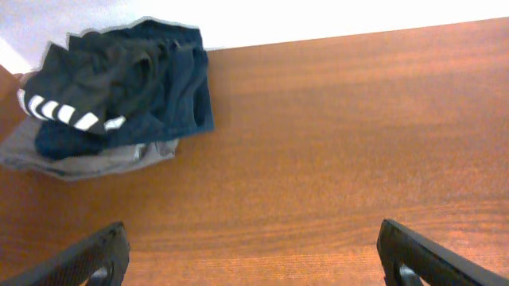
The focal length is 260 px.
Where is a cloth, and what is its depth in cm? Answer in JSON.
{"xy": [154, 110], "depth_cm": 36.3}
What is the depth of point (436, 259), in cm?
6.6
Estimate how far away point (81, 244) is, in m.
0.074
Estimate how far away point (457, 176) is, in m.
0.337
